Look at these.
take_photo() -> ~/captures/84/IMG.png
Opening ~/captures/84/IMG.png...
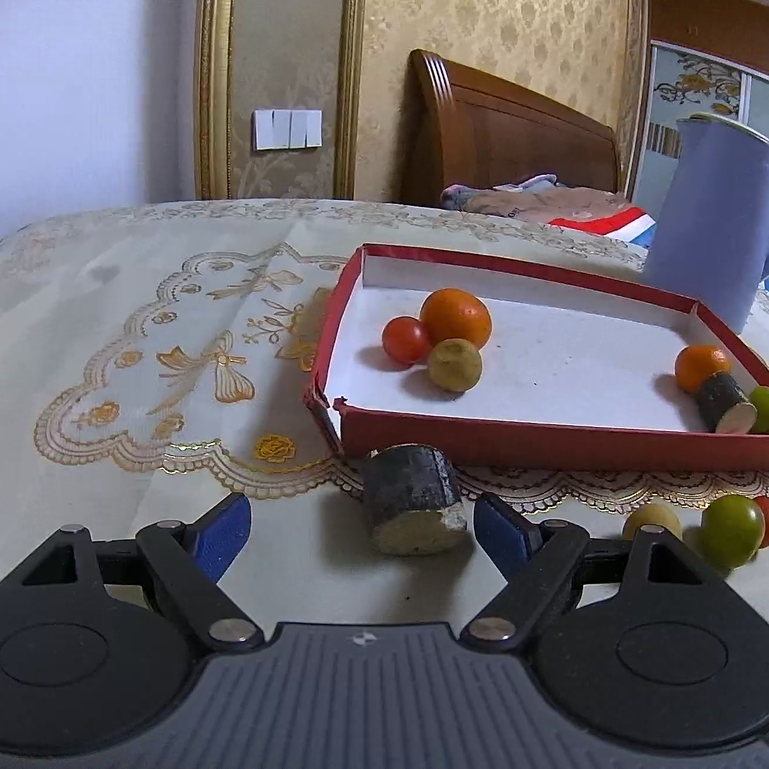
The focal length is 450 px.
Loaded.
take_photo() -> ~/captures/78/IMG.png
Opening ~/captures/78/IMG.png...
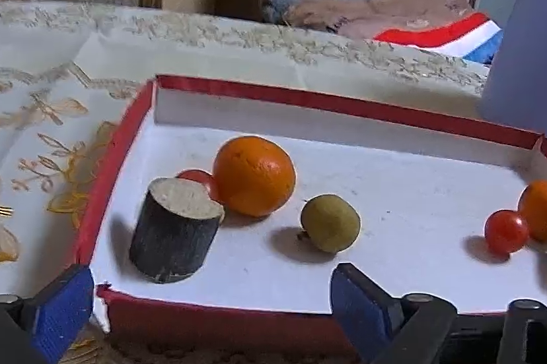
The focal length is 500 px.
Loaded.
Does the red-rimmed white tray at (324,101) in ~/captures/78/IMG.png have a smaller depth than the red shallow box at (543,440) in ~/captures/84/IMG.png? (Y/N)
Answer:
N
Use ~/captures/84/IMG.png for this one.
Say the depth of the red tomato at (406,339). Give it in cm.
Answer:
about 24 centimeters
